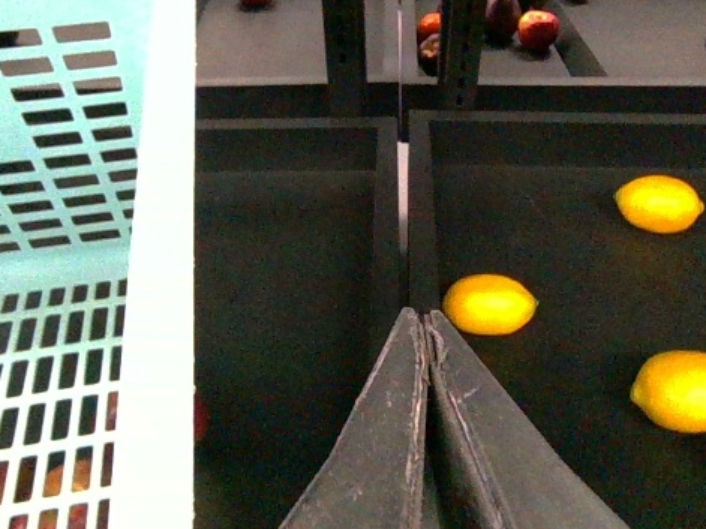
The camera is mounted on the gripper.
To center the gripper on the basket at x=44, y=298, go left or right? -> Left
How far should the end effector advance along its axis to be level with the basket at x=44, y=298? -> 21.4 centimetres
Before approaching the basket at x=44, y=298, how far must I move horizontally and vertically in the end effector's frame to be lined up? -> Left by 21.5 centimetres / down by 17.2 centimetres
